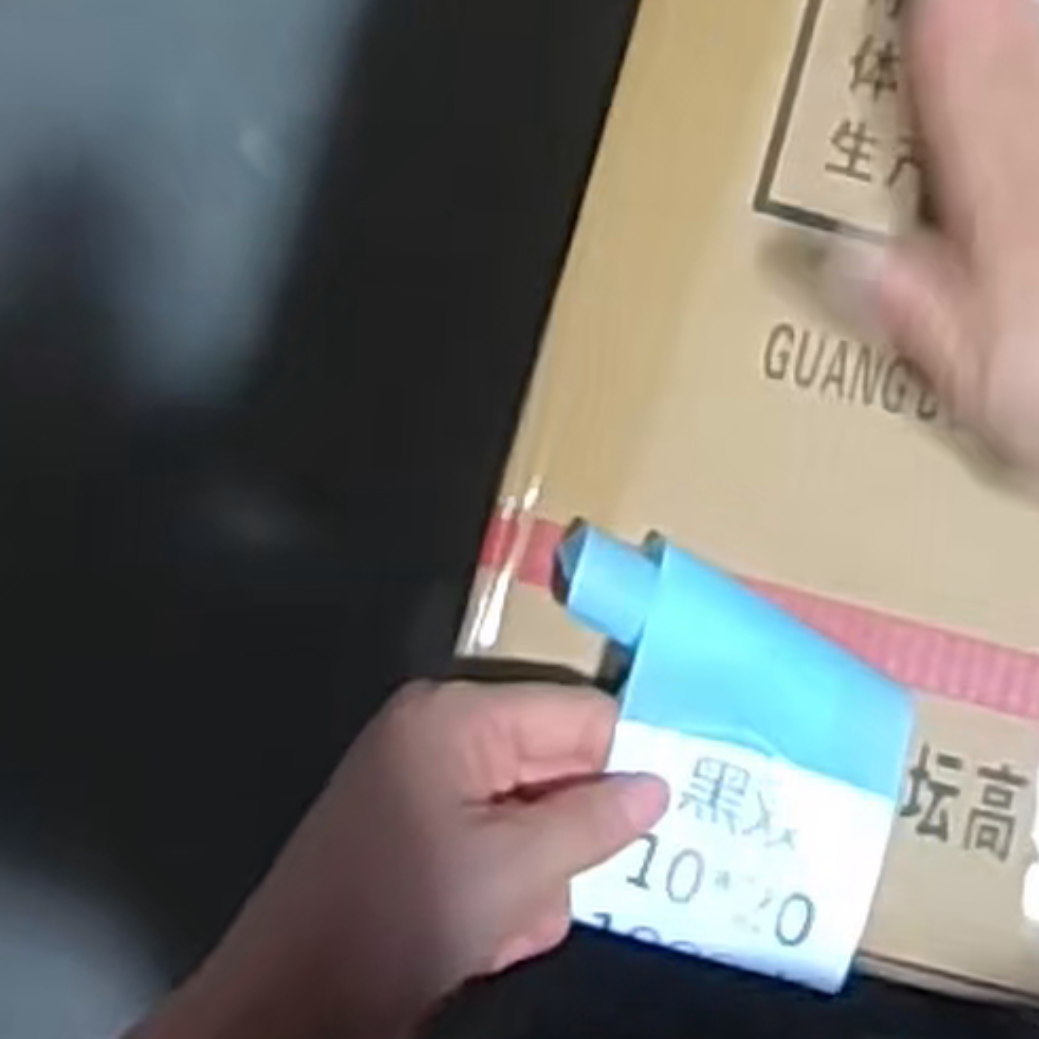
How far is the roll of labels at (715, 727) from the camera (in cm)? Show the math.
Opposite edges: (691, 554), (694, 959)
True size ~ 11.4 cm
Apparent size = sqrt((694 - 691)**2 + (959 - 554)**2) = 405 px
Focal length ~ 1660 px
Distance from the camera = focal length * true size / apparent size = 1660 * 11.4 / 405 = 46.7 cm
